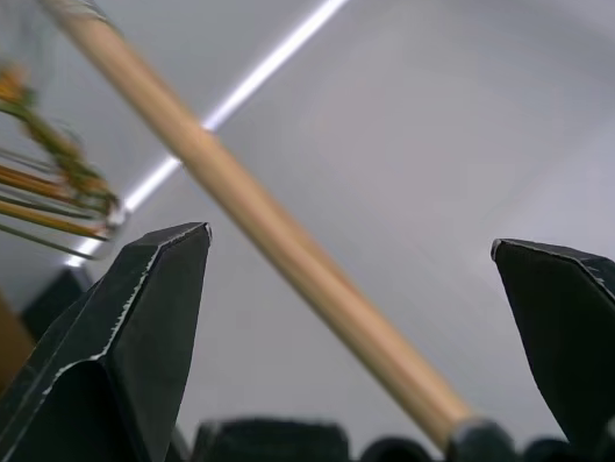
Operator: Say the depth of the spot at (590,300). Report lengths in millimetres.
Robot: 71mm
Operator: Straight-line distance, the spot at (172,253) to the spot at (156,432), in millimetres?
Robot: 28mm
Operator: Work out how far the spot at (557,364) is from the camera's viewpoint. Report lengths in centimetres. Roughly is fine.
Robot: 8cm
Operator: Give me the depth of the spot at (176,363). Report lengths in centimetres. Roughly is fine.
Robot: 8cm
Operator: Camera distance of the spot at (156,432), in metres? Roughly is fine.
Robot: 0.07m
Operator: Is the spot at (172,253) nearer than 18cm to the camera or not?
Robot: yes
